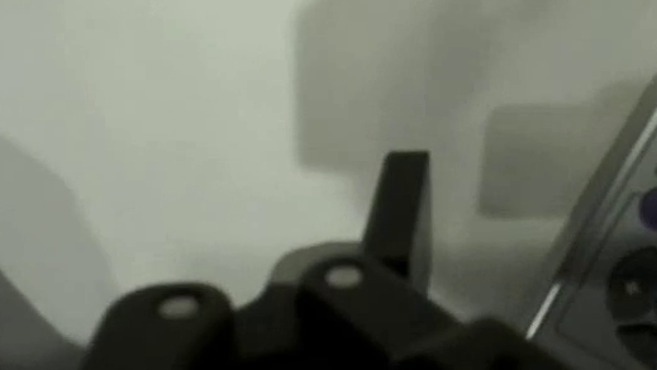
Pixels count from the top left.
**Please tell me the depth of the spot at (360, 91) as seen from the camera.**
0.171 m

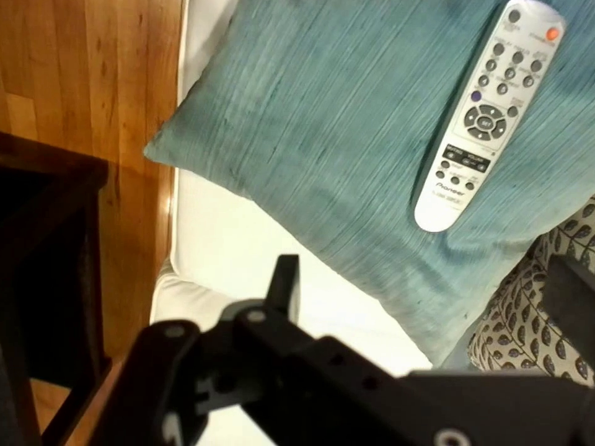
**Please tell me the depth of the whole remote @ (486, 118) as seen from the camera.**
0.298 m

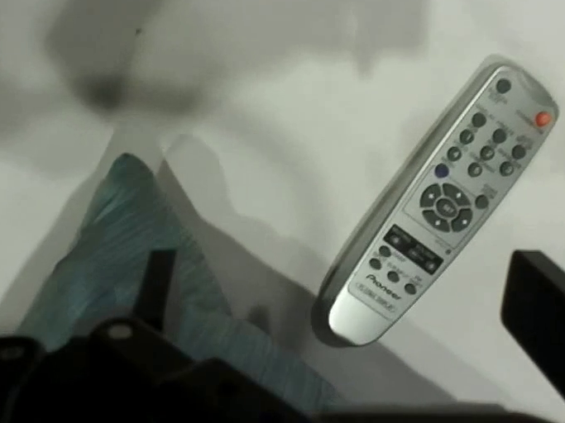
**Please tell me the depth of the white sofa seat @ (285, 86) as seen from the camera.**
0.301 m

